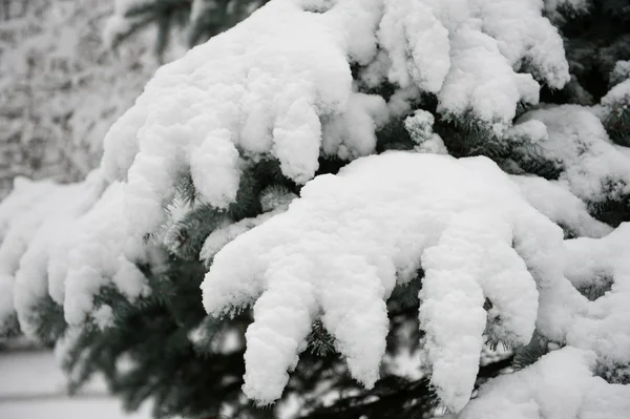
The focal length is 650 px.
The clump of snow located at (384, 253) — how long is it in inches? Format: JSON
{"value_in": 17.7}
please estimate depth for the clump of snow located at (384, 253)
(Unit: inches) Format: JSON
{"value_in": 32.8}
